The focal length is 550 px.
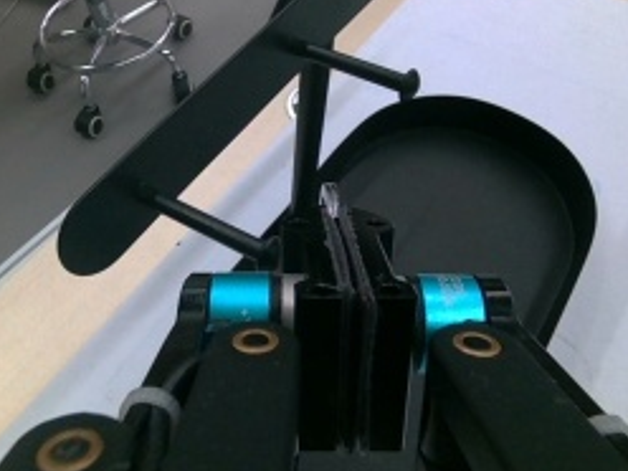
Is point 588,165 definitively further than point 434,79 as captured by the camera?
No

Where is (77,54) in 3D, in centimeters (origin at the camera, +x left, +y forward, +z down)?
(60.1, 134.8, -46.0)

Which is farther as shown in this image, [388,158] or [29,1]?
[29,1]

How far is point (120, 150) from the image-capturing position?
1.218 metres

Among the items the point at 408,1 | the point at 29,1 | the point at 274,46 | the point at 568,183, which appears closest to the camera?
the point at 274,46

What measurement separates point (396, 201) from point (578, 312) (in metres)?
0.122

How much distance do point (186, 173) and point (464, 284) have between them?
0.288 ft

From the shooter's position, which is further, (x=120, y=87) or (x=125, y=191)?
(x=120, y=87)

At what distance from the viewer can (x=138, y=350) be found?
301mm

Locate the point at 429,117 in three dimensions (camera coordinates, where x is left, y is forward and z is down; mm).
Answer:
(-78, 379, -80)

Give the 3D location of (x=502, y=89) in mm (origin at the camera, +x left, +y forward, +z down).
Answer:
(-139, 413, -108)

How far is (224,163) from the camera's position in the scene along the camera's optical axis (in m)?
0.379

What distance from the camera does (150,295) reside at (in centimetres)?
32.1

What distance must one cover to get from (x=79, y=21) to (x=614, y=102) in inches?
53.57

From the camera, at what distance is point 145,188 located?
13.6cm

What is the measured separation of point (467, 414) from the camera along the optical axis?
6.3cm

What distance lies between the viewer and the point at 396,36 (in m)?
0.443

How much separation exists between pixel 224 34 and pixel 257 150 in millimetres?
1149

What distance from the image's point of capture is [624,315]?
0.319 m

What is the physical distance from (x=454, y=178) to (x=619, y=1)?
9.78 inches

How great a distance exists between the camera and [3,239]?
3.585ft

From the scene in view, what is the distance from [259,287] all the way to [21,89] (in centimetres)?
146.6

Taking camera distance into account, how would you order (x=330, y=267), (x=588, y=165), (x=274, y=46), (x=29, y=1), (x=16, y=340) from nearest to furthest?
1. (x=330, y=267)
2. (x=274, y=46)
3. (x=16, y=340)
4. (x=588, y=165)
5. (x=29, y=1)
